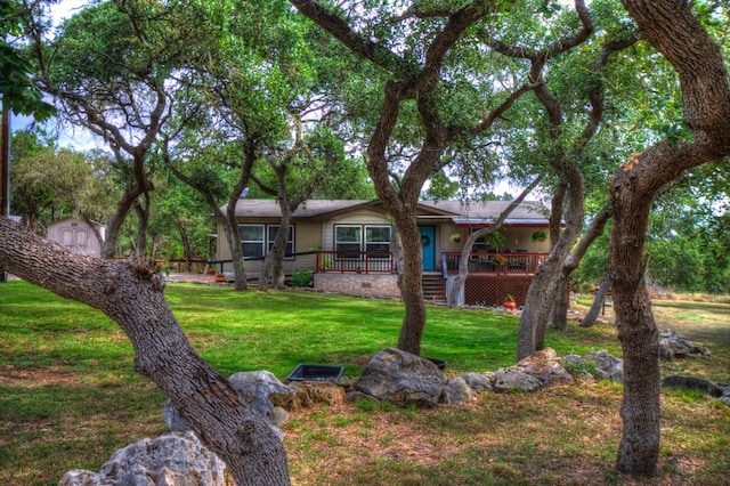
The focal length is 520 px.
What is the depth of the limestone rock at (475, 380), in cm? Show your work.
Endpoints: (463, 379), (490, 379)
Physical size ≈ 33.6 cm
Size in the image = 490 - 463 = 27 px
Distance = focal length × physical size / size in the image = 520 × 33.6 / 27 = 647.1 cm
